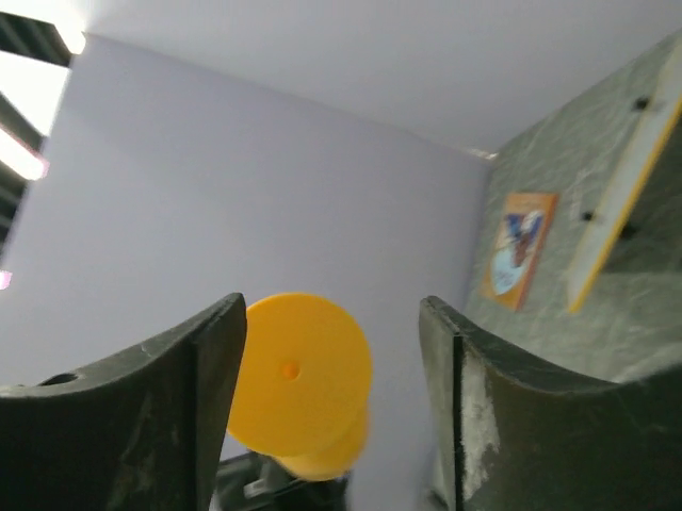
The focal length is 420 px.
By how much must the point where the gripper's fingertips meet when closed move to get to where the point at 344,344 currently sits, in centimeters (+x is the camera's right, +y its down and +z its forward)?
(0.1, 2.5, 4.0)

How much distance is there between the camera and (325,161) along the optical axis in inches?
34.37

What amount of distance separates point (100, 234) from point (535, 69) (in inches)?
31.44

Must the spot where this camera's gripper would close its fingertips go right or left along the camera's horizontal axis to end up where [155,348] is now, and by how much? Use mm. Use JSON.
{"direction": "left", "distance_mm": 41}

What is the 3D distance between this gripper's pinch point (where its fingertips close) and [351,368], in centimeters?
4.9

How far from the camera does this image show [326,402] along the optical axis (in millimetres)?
178

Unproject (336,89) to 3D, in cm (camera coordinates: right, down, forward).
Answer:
(-2.5, -32.3, 83.1)

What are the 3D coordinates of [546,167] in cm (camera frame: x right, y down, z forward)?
(33.7, -14.5, 71.1)

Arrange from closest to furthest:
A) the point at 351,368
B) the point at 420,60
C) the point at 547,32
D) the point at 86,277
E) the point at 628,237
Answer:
the point at 351,368, the point at 628,237, the point at 547,32, the point at 420,60, the point at 86,277

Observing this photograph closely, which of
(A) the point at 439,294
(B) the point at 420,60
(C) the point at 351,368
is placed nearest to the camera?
(C) the point at 351,368

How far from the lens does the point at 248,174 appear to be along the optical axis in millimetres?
836

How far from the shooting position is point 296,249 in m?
0.837

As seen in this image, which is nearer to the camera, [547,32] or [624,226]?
[624,226]

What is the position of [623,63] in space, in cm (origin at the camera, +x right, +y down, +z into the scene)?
(39.3, -27.1, 59.2)

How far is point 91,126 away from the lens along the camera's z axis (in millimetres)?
784

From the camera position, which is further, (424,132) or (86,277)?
(424,132)

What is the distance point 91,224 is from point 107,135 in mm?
172

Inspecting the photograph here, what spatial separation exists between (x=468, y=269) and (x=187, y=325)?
854 millimetres

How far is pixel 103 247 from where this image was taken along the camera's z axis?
0.762m

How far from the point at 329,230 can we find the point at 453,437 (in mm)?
762

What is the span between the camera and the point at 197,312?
0.783 meters

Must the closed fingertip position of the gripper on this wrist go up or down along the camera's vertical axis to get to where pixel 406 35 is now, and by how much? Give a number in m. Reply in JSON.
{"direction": "up", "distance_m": 0.353}

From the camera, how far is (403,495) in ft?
2.694

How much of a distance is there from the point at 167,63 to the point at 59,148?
0.262 metres

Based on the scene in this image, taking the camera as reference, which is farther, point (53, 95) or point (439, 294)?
point (53, 95)

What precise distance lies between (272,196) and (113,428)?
79.7cm

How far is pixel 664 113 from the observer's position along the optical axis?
1.140 feet
